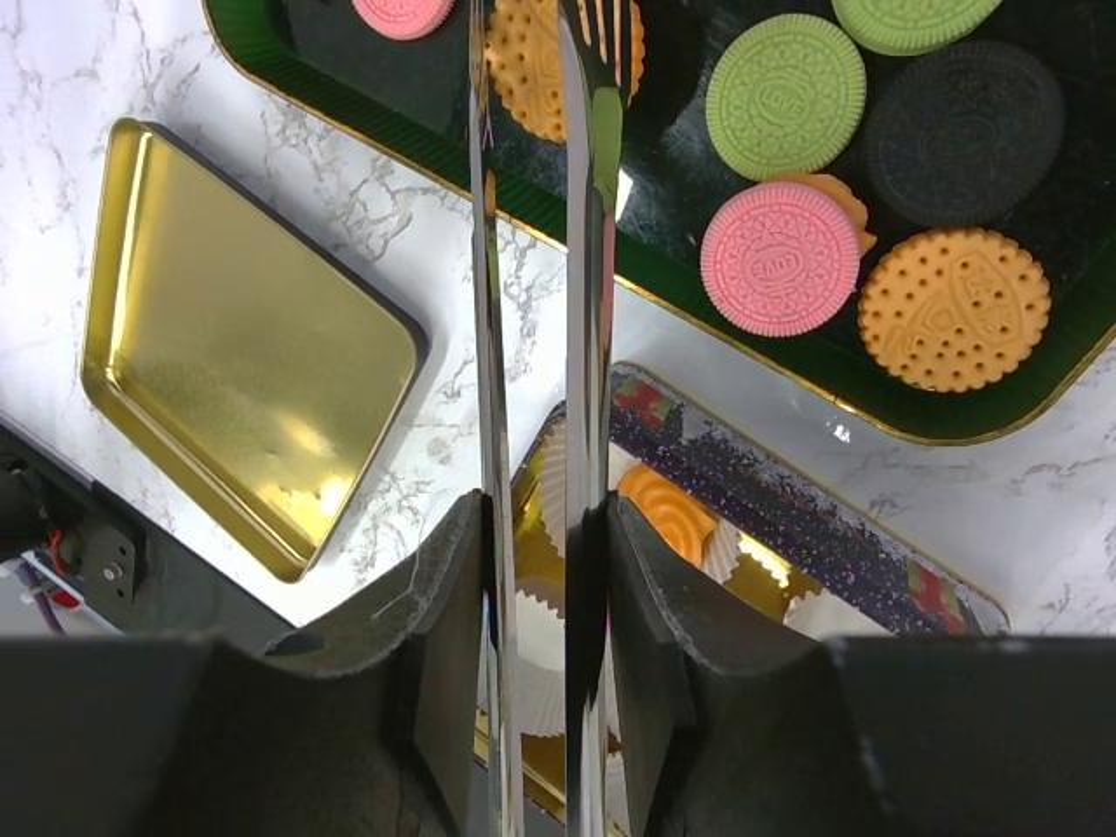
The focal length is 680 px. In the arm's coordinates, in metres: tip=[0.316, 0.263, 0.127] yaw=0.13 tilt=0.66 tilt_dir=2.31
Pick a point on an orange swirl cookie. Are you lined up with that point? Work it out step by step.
Orange swirl cookie: pixel (680, 518)
Spot straight below the gripper: (652, 403)
Gap right in the image ≈ 0.009 m
Gap up in the image ≈ -0.046 m
Image right, in the arm's axes = (cos(yaw), sin(yaw)) = (cos(0.13), sin(0.13)) = (0.992, 0.130)
Image up, in the arm's axes = (-sin(yaw), cos(yaw)) = (-0.130, 0.992)
Move = gap right · image right + gap up · image up = 0.009 · (0.992, 0.130) + (-0.046) · (-0.130, 0.992) = (0.015, -0.044) m
New position = tip + move = (0.316, 0.263) + (0.015, -0.044) = (0.331, 0.219) m
Length of the move = √(0.015² + (-0.044)²) = 0.046 m
Lined up (within 0.02 m)? 0.046 ≥ 0.02, so no
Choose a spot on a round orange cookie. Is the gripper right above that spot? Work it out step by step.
Round orange cookie: pixel (954, 304)
Spot straight below the gripper: (652, 403)
Gap right in the image ≈ 0.082 m
Gap up in the image ≈ 0.036 m
Image right, in the arm's axes = (cos(yaw), sin(yaw)) = (cos(0.13), sin(0.13)) = (0.992, 0.130)
Image up, in the arm's axes = (-sin(yaw), cos(yaw)) = (-0.130, 0.992)
Move = gap right · image right + gap up · image up = 0.082 · (0.992, 0.130) + 0.036 · (-0.130, 0.992) = (0.077, 0.046) m
New position = tip + move = (0.316, 0.263) + (0.077, 0.046) = (0.393, 0.309) m
Length of the move = √(0.077² + 0.046²) = 0.090 m
Lined up (within 0.02 m)? 0.090 ≥ 0.02, so no
